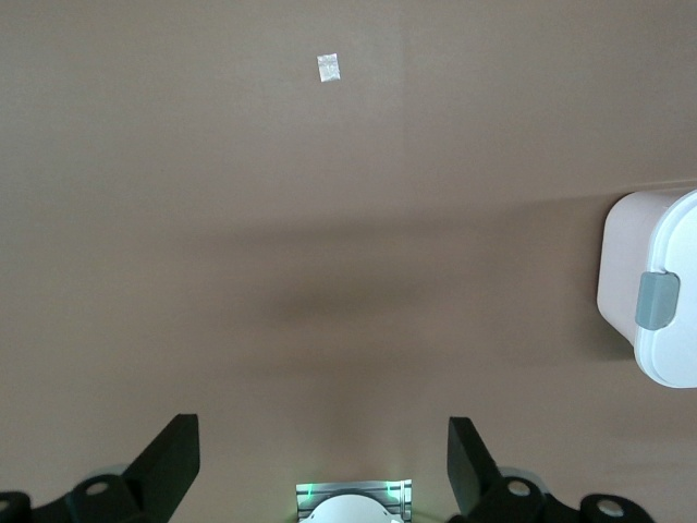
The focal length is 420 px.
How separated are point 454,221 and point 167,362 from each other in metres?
0.470

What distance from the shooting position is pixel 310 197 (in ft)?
1.848

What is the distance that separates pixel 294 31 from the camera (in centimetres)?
50.1

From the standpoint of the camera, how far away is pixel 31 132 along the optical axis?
1.741 feet

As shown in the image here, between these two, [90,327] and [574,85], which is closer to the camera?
[574,85]

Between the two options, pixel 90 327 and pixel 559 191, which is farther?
pixel 90 327

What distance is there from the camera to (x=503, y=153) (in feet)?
1.804

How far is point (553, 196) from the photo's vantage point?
568 mm

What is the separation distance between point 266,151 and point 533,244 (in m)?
0.385

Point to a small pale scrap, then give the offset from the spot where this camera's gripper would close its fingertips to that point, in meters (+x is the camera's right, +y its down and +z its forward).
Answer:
(329, 69), offset (-0.017, -0.304, 0.351)

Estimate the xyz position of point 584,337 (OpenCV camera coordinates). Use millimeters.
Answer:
(352, 107, 634)

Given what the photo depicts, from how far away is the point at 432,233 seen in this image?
58.1cm

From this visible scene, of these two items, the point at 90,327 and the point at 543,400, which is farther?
the point at 543,400

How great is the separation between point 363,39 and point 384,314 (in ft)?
1.188

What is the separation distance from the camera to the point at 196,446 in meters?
0.149

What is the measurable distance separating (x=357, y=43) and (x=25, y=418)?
2.445ft

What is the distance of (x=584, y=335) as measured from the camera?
2.077ft

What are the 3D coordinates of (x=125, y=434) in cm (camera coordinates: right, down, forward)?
(-36.3, 27.0, 67.2)
